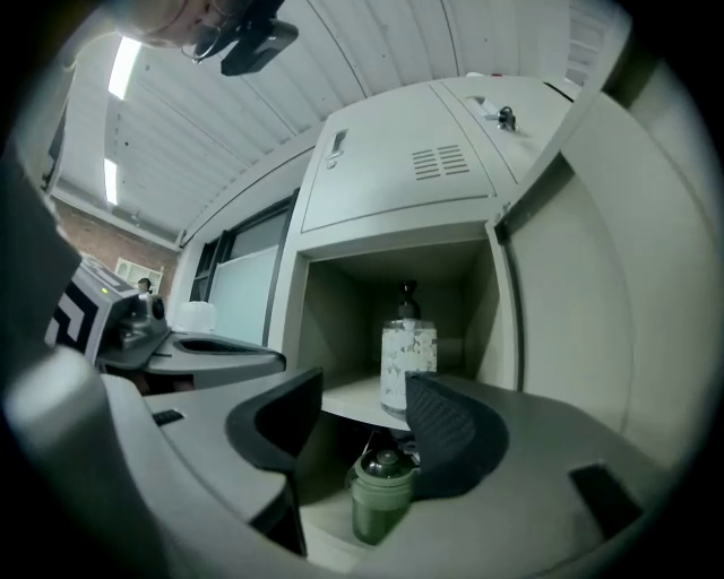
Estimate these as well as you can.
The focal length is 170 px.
The pump bottle @ (406, 360) vs the spot at pixel (412, 266): is the first one nearer the camera?
(A) Yes
(B) No
A
I want the one farther from the camera, the spot at pixel (294, 169) or the locker @ (396, 182).
(A) the locker @ (396, 182)
(B) the spot at pixel (294, 169)
B
Could you check which is nearer to the camera, the spot at pixel (429, 345) or the spot at pixel (261, 309)?
(A) the spot at pixel (429, 345)
(B) the spot at pixel (261, 309)
A
Need depth of the spot at pixel (320, 241) from the camera.
(A) 17.0 inches
(B) 33.0 inches
(C) 8.7 inches
C
What distance is the spot at pixel (321, 269) from the camera at?
(A) 12.2 inches
(B) 7.9 inches
A
From where this photo was taken, how far away is the spot at pixel (438, 189)?
(A) 6.7 inches
(B) 4.6 inches
A
What's the length of the vector from the locker @ (396, 182) to the pump bottle @ (406, 360)?
(A) 15.2 inches
(B) 8.5 inches
B
